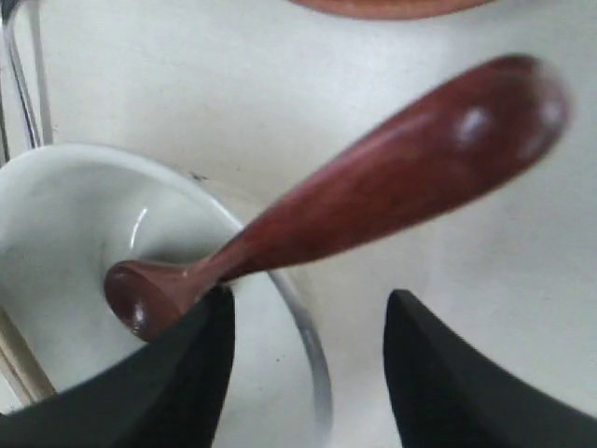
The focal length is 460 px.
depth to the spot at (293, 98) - 14.4 cm
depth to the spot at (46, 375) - 16.7 cm
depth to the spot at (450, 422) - 7.3 cm
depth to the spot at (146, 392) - 6.8 cm
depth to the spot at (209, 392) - 9.5 cm
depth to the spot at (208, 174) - 16.8 cm
